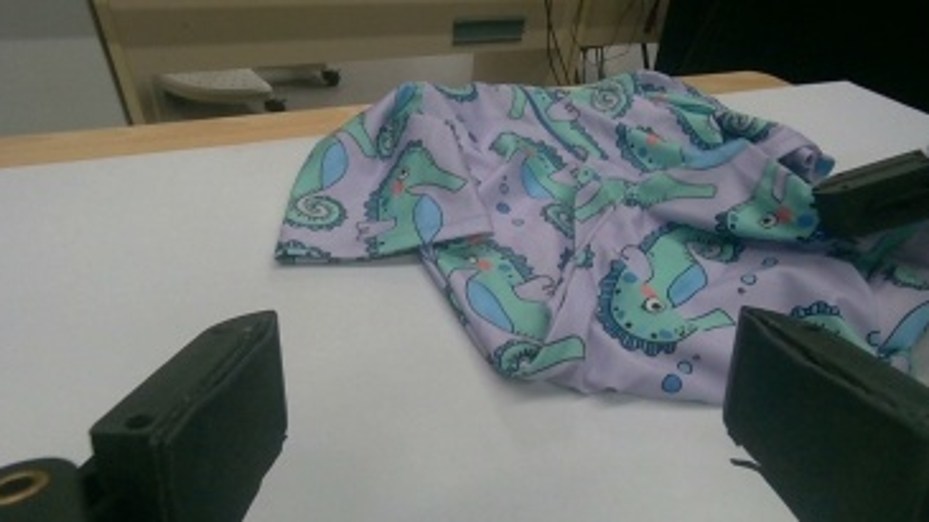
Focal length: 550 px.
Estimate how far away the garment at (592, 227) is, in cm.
29.0
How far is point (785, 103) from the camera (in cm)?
49.8
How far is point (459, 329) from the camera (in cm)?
24.6
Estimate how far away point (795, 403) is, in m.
0.081
